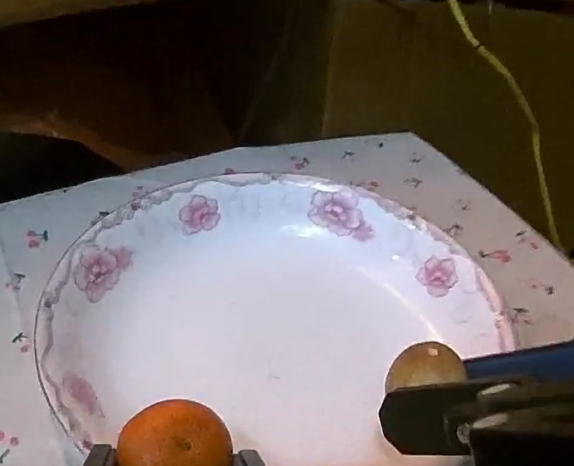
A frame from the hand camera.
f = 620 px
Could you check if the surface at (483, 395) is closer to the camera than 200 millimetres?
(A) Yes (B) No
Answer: (A) Yes
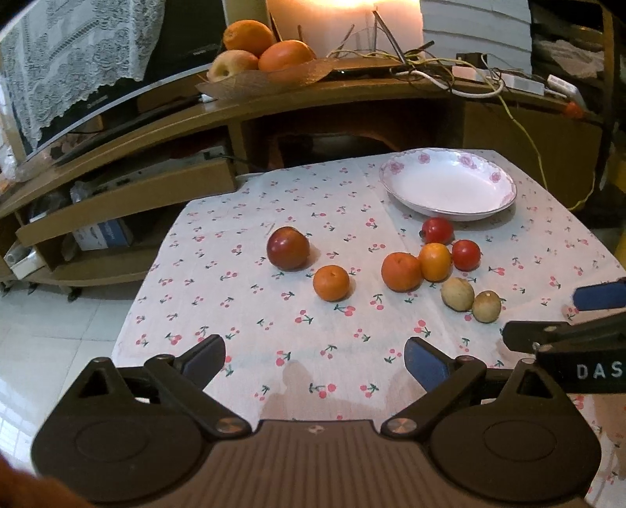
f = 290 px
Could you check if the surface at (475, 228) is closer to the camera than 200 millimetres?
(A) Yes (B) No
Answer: (B) No
